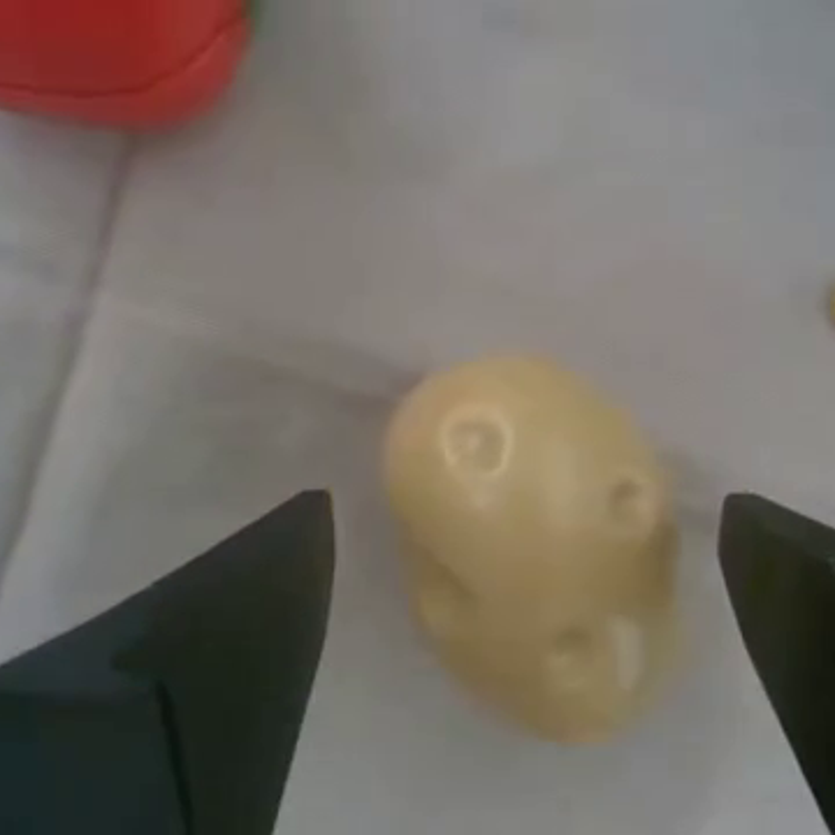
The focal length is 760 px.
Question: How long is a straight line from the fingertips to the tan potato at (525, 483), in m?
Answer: about 0.010 m

